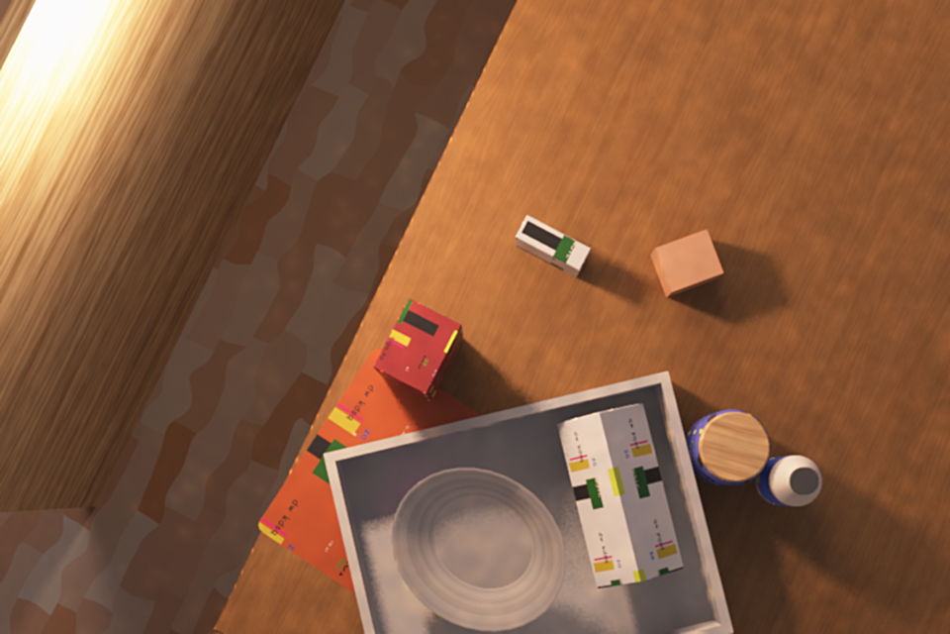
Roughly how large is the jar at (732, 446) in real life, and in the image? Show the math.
Actual span ≈ 8.9 cm
Edges: (689, 457), (768, 438)
Apparent span = √((768 − 689)² + (457 − 438)²) = 81 px
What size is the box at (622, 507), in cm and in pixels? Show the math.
Actual span ≈ 19.1 cm
Edges: (599, 412), (640, 580)
Apparent span = √((640 − 599)² + (580 − 412)²) = 173 px
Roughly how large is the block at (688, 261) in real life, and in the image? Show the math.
Actual span ≈ 7.0 cm
Edges: (657, 274), (715, 252)
Apparent span = √((715 − 657)² + (274 − 252)²) = 62 px
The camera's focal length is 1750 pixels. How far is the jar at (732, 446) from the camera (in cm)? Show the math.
Depth = focal length × actual span / apparent span = 1750 × 8.9 / 81 = 192.3 cm
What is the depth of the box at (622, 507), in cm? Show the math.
Depth = focal length × actual span / apparent span = 1750 × 19.1 / 173 = 193.2 cm
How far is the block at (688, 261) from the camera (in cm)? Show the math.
Depth = focal length × actual span / apparent span = 1750 × 7.0 / 62 = 197.6 cm
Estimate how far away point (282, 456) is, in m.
2.785
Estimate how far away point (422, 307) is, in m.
1.891
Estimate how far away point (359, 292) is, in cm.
280.9
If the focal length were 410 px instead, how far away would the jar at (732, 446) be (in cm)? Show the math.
Depth = focal length × actual span / apparent span = 410 × 8.9 / 81 = 45.0 cm
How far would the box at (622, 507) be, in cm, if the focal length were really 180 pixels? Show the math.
Depth = focal length × actual span / apparent span = 180 × 19.1 / 173 = 19.9 cm
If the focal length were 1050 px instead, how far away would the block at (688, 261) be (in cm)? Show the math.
Depth = focal length × actual span / apparent span = 1050 × 7.0 / 62 = 118.5 cm
